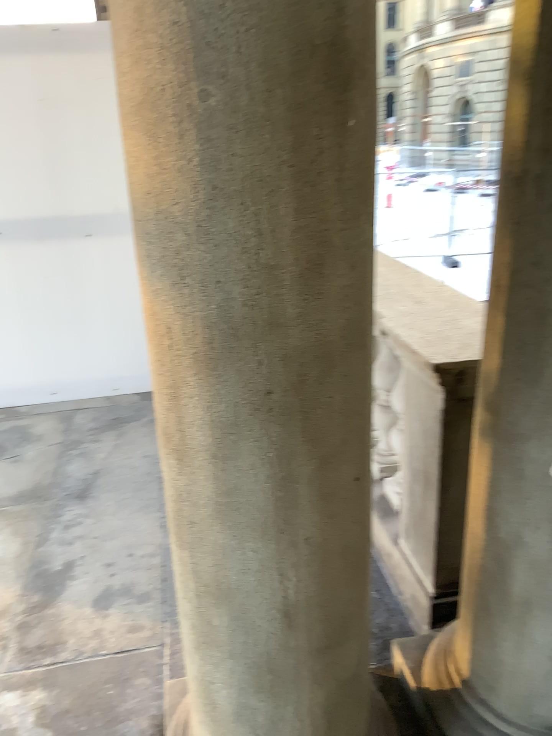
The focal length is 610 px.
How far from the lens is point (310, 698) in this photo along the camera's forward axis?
120cm

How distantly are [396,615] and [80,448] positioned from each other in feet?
6.41

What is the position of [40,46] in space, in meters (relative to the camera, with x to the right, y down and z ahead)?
(-1.22, -1.63, 3.17)

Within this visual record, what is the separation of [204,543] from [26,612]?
1.41 meters

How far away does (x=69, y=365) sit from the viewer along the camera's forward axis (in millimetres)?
3801

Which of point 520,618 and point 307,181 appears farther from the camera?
point 520,618

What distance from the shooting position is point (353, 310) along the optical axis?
0.99 metres

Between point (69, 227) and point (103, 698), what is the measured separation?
257 cm

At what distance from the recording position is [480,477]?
4.28 ft

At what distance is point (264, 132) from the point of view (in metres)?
0.82

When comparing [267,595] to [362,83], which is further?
[267,595]

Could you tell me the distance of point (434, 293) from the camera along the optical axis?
6.56ft

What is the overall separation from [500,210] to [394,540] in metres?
1.35

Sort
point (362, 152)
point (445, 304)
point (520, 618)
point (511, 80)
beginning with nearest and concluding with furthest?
point (362, 152) < point (511, 80) < point (520, 618) < point (445, 304)

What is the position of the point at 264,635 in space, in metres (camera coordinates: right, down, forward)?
(-0.02, 0.51, 1.12)

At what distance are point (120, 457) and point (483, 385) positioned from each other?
2295mm

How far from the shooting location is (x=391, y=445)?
7.52ft

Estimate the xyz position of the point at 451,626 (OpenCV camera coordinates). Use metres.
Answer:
(0.46, 0.69, 1.59)

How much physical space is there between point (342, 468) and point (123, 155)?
62 cm

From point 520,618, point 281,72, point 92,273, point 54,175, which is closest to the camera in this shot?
point 281,72

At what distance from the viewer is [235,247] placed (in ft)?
2.85

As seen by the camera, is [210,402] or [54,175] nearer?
[210,402]

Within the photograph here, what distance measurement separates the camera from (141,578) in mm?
2262
